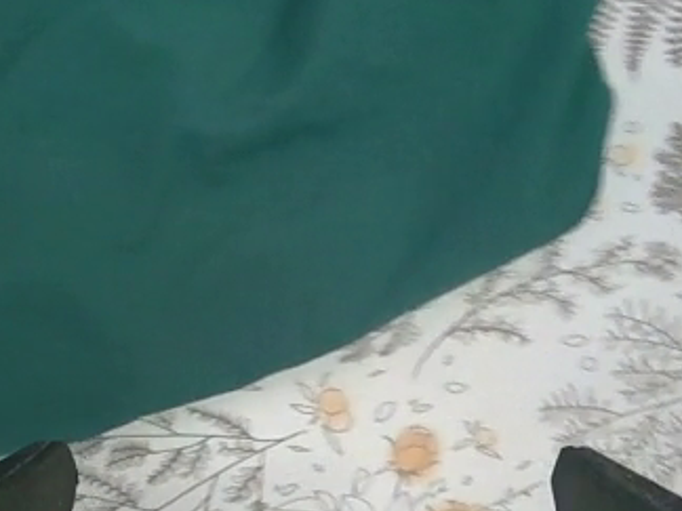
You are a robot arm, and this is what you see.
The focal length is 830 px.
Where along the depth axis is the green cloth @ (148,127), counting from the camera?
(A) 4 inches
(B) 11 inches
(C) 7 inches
B
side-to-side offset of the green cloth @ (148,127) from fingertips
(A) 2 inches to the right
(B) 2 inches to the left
B
